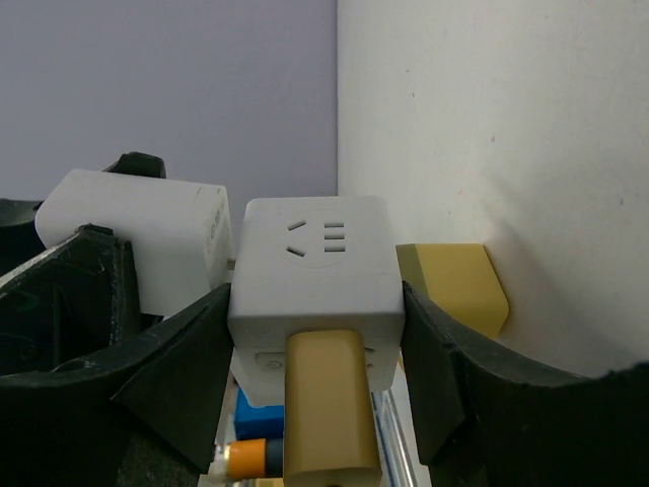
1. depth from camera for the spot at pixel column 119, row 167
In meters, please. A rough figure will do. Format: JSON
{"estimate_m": 0.15}
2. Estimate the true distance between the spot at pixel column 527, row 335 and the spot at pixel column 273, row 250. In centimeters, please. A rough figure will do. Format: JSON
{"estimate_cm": 10}
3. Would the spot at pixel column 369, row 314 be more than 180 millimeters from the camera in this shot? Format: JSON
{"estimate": false}
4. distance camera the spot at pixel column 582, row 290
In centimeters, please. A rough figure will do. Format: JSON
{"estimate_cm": 12}
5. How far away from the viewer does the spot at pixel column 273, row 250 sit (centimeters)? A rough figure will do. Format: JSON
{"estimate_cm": 14}
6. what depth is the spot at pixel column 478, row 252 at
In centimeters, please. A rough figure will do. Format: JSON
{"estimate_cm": 17}
